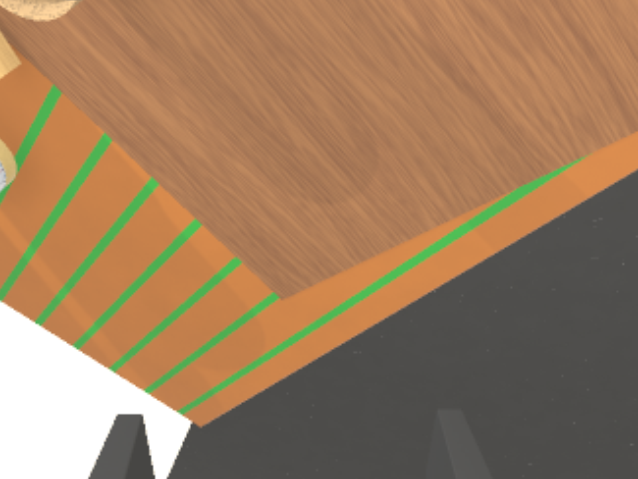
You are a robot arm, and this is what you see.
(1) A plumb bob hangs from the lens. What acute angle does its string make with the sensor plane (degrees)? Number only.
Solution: 48
